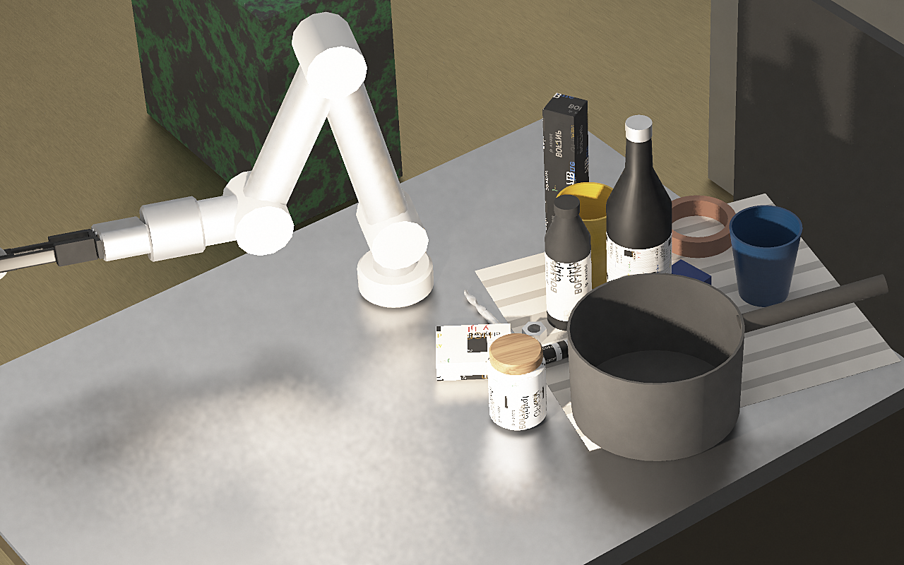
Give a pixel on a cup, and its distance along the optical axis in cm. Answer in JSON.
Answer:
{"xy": [765, 253], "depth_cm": 318.6}

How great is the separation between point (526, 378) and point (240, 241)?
1.270 feet

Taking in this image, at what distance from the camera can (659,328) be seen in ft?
10.403

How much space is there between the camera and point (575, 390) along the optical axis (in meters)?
3.063

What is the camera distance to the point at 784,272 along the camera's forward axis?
321.9 centimetres

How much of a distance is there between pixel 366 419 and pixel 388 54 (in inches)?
73.91

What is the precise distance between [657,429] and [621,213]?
0.256 metres

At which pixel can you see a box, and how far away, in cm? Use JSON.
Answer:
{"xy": [563, 147], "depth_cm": 327.9}

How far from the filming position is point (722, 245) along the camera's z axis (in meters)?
3.332

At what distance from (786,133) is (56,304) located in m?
1.611

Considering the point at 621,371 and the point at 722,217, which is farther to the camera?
the point at 722,217

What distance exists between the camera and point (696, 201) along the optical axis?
3.387m

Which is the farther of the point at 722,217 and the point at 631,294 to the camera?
the point at 722,217

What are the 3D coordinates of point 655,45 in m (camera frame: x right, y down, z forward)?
(0.406, -0.474, 5.407)

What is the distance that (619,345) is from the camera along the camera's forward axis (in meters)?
3.177

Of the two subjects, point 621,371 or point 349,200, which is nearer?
point 621,371

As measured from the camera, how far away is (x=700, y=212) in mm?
3397

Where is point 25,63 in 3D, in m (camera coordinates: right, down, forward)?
(-0.861, -0.441, 5.458)

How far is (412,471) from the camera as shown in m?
3.049
